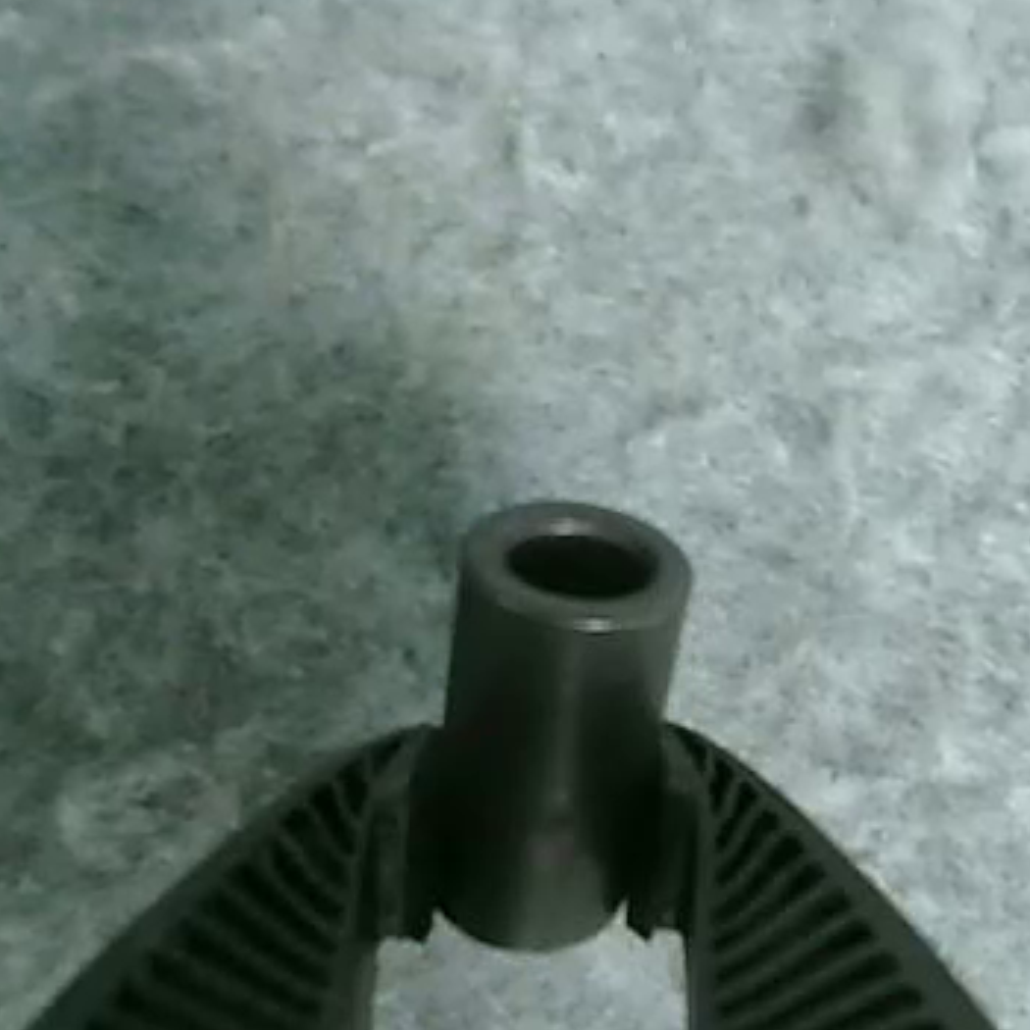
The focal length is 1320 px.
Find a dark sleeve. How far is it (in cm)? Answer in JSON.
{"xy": [569, 693], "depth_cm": 10.7}
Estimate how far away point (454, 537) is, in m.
0.156
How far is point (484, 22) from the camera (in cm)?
17.3
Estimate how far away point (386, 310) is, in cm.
16.1
